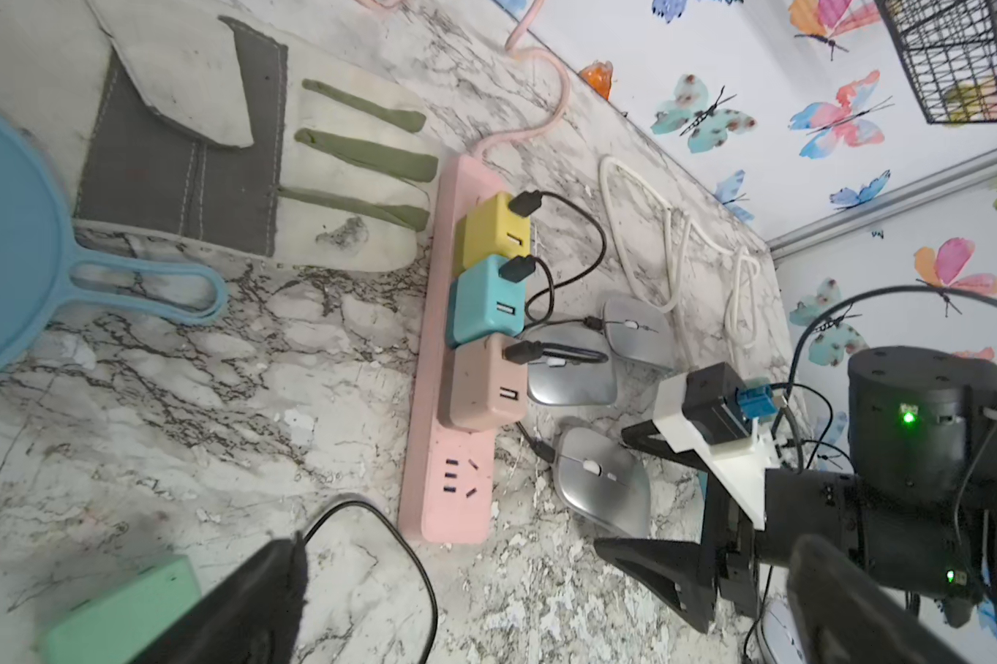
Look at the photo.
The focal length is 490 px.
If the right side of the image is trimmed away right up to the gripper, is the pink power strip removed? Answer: No
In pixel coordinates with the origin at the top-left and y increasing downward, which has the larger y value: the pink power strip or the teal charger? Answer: The pink power strip
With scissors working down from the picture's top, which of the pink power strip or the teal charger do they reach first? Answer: The teal charger
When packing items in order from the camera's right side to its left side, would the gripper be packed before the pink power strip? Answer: Yes
